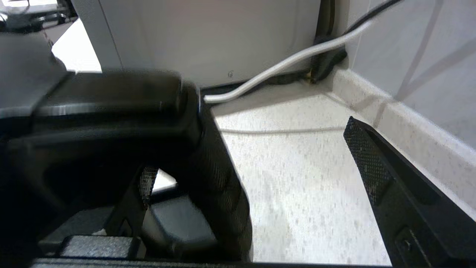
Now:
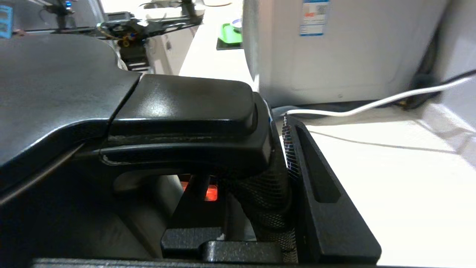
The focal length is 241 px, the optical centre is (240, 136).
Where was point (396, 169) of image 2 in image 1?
[307, 161]
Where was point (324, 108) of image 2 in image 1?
[213, 93]
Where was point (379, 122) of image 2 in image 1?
[284, 102]
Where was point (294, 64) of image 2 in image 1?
[148, 33]
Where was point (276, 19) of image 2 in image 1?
out of view
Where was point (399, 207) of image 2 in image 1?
[312, 220]
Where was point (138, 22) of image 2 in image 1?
out of view
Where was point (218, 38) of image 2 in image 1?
hidden
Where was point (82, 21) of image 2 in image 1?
out of view
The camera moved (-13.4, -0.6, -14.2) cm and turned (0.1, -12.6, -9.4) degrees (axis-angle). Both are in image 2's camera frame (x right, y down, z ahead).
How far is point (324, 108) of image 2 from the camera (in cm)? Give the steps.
In image 1: (213, 93)
Lens distortion: small
With the camera's turn undone = (213, 93) rotated by (-0.1, 12.6, 9.4) degrees = (273, 94)
Disparity in x = 273 - 324 = -51 px
Pixels from centre = 273 - 240 = 33 px
Depth = (focal length * move right - pixels from centre * move ahead) / disparity = (241 * (-13.4) - 33 * (-14.2)) / (-51) = (-3229.4 - (-468.6)) / (-51) = -2760.8 / (-51) = 54.1 cm
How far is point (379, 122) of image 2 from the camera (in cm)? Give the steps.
In image 1: (284, 102)
Lens distortion: small
With the camera's turn undone = (284, 102) rotated by (-0.1, 12.6, 9.4) degrees = (347, 113)
Disparity in x = 347 - 379 = -32 px
Pixels from centre = 347 - 240 = 107 px
Depth = (focal length * move right - pixels from centre * move ahead) / disparity = (241 * (-13.4) - 107 * (-14.2)) / (-32) = (-3229.4 - (-1519.4)) / (-32) = -1710 / (-32) = 53.4 cm
